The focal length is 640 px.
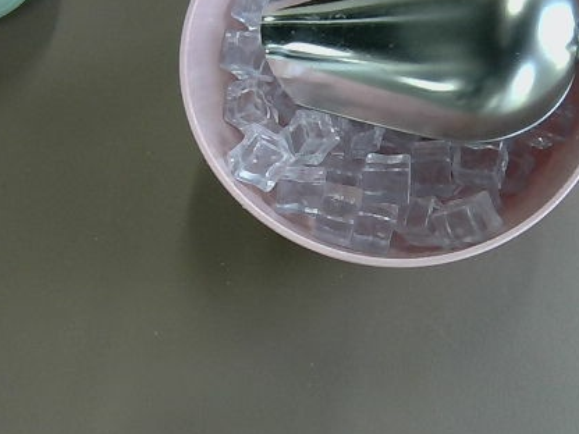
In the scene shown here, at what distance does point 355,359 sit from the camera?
35.9 centimetres

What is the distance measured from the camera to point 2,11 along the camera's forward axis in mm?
400

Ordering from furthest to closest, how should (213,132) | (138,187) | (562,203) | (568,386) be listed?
(138,187) → (562,203) → (568,386) → (213,132)

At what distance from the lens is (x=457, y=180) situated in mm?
320

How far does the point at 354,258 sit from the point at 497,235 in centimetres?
6.5

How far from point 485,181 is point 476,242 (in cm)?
3.7

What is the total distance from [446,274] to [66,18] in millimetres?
286

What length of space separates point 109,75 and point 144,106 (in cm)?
3.0

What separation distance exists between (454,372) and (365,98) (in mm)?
161

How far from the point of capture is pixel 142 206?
15.40 inches

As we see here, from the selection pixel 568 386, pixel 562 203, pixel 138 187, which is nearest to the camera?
pixel 568 386

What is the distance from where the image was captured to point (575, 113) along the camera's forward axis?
30.7 centimetres

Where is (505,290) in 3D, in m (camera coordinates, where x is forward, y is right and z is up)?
(0.361, 0.125, -0.042)

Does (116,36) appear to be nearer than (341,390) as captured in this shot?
No

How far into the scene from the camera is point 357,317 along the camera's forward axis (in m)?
0.365

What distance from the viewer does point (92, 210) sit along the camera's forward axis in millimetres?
393

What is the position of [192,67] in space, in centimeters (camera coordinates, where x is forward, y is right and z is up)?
(31.3, -4.5, 7.1)

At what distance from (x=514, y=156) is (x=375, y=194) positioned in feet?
0.244

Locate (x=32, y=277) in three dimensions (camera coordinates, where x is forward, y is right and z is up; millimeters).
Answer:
(386, -148, -35)

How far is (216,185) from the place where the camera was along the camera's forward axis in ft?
1.283

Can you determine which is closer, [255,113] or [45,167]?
[255,113]

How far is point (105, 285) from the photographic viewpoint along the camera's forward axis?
0.381m
